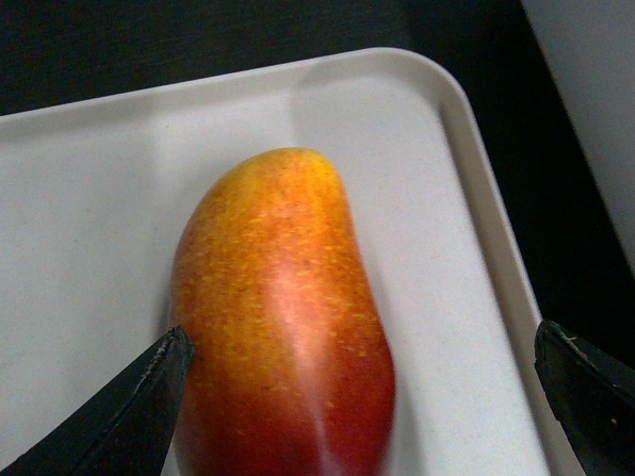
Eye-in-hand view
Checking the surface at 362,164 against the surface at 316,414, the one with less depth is the surface at 316,414.
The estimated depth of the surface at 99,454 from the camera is 67 millimeters.
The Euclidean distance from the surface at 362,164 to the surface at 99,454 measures 126 millimeters.
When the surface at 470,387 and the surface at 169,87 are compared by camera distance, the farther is the surface at 169,87.
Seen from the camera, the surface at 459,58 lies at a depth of 180 millimeters.
